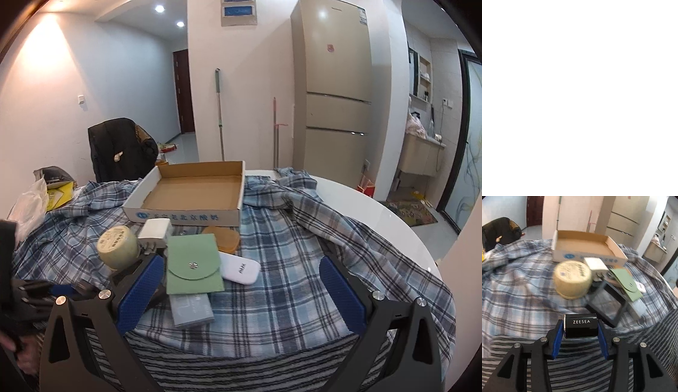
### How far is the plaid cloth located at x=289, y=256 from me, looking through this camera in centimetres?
26.4 centimeters

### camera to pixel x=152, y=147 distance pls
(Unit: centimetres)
139.8 centimeters

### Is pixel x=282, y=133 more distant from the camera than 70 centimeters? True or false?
true

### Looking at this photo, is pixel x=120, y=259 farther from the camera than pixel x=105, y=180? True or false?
false

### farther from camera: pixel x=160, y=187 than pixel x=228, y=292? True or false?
true

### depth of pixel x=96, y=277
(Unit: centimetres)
20.5 centimeters

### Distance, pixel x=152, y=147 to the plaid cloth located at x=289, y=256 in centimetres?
150.0 centimeters

